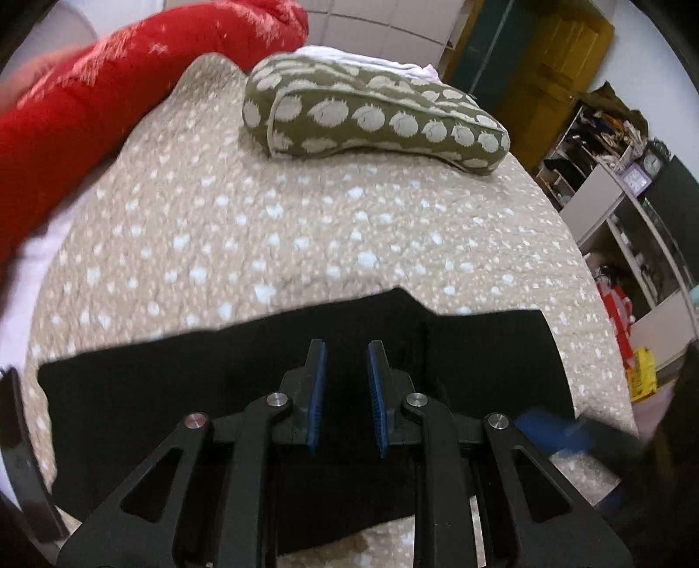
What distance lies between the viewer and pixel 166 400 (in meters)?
0.120

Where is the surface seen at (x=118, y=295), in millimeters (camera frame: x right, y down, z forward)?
(-185, 8, 162)

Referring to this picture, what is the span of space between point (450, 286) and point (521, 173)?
481 mm

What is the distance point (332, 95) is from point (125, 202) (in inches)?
10.11

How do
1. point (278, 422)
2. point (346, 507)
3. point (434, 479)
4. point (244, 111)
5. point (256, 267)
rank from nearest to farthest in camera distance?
point (434, 479)
point (278, 422)
point (346, 507)
point (256, 267)
point (244, 111)

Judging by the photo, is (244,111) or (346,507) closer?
(346,507)

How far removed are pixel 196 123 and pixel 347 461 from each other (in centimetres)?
46.2

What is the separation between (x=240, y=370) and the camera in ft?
0.460

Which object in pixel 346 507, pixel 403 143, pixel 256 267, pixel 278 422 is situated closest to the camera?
pixel 278 422

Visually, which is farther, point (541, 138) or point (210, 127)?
point (541, 138)

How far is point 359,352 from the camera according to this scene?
0.526 feet

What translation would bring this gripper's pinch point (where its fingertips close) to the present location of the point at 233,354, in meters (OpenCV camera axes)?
(-0.066, 0.005, 0.015)

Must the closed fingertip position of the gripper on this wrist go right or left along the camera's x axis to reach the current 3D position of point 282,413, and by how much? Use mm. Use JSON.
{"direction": "left", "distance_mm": 19}

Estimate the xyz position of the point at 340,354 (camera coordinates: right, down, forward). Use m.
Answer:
(-0.003, 0.041, 0.158)

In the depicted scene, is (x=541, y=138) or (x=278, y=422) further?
(x=541, y=138)

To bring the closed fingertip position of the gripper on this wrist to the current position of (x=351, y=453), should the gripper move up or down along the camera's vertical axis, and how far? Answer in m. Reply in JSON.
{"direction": "down", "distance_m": 0.062}

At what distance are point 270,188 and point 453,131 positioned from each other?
0.262 metres

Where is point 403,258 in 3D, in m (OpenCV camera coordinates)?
(0.054, -0.026, 0.247)

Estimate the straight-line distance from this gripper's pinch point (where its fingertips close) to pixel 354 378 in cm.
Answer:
3.2

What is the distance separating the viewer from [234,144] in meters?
0.303

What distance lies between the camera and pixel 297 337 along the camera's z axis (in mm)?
160

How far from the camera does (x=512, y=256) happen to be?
0.960ft

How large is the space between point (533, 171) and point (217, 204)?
2722 mm

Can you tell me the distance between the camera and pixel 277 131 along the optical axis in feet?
0.855

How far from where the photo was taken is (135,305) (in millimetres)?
163

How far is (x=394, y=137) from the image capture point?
304mm

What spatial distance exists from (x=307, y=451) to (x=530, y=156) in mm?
2906
